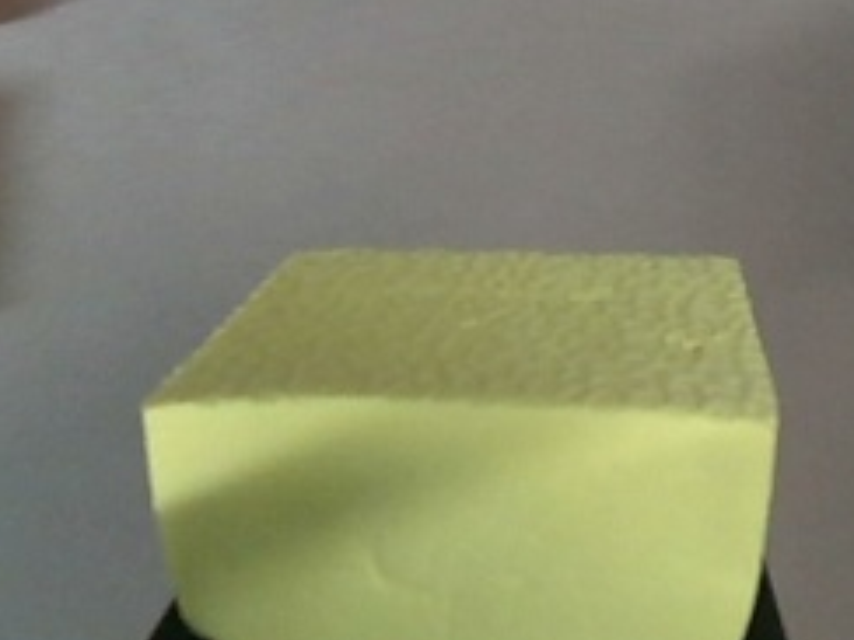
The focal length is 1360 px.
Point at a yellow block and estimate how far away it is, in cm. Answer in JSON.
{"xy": [460, 484], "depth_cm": 12.2}
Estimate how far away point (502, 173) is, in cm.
33.5
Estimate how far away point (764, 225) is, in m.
0.333
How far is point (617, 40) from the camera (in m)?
0.326
